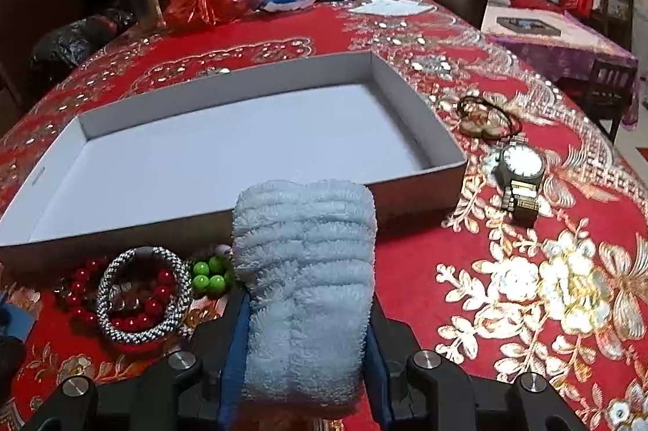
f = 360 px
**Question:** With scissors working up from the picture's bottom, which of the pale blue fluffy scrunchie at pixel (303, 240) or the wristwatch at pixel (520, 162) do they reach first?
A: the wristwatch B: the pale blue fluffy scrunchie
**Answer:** B

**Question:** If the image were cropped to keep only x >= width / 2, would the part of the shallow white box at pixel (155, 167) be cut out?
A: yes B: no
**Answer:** A

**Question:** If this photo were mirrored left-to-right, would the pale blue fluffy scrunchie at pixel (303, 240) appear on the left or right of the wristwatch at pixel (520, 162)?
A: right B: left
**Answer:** A

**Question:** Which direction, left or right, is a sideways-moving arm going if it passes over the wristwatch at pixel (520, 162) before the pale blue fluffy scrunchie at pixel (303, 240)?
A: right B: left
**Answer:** B

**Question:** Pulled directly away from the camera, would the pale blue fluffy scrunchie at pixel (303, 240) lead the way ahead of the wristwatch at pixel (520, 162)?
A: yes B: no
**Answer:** B

